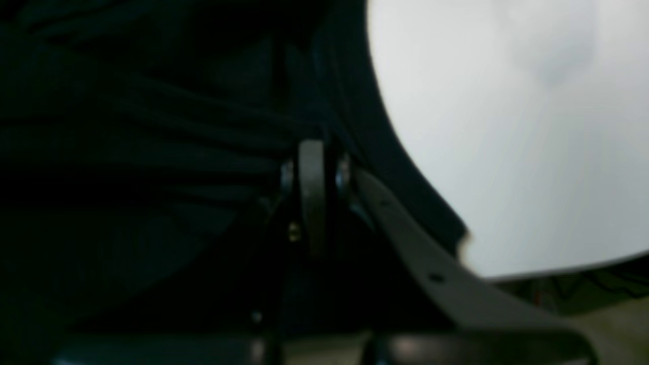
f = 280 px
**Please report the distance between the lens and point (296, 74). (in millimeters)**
125 millimeters

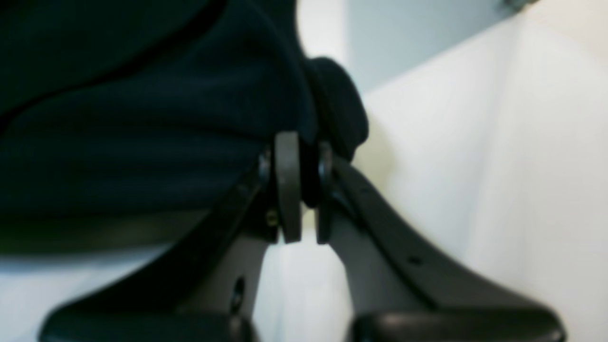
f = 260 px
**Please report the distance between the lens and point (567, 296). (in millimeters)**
197 millimeters

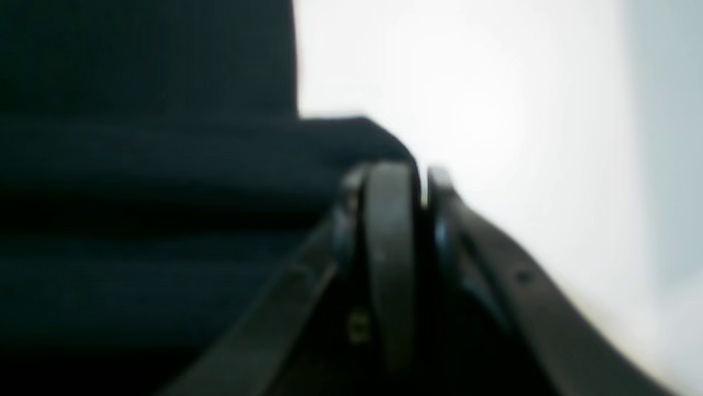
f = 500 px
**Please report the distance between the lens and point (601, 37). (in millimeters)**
203 millimeters

